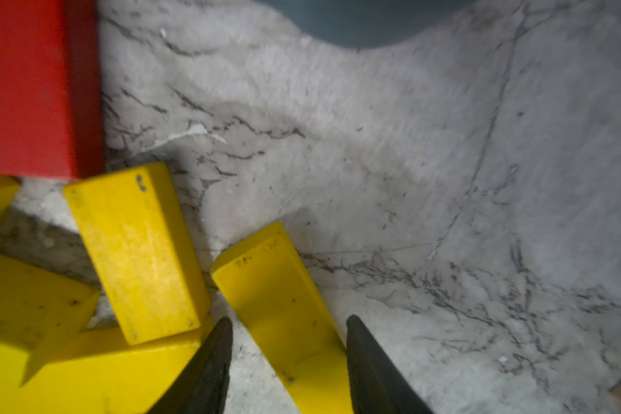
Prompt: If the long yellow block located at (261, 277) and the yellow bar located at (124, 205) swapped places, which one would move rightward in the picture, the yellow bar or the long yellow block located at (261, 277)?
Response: the yellow bar

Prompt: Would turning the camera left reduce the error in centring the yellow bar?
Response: yes

